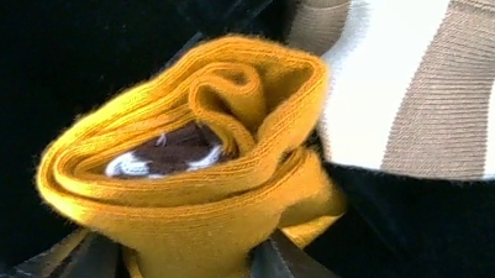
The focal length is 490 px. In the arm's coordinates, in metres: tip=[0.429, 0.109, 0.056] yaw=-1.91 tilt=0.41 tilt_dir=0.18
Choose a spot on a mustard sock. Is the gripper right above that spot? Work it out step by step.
Mustard sock: pixel (187, 227)
Going straight down, the gripper lands at: (181, 224)
Error right in the picture ≈ 0.011 m
Error up in the picture ≈ 0.027 m
Picture right, in the arm's axes = (cos(yaw), sin(yaw)) = (cos(-1.91), sin(-1.91)) = (-0.333, -0.943)
Picture up, in the arm's axes = (-sin(yaw), cos(yaw)) = (0.943, -0.333)
Move = error right · picture right + error up · picture up = 0.011 · (-0.333, -0.943) + 0.027 · (0.943, -0.333) = (0.022, -0.019) m
Target = tip + move = (0.429, 0.109) + (0.022, -0.019) = (0.451, 0.090) m
Length of the move = √(0.022² + (-0.019)²) = 0.029 m
Lined up (within 0.02 m)? 0.029 ≥ 0.02, so no
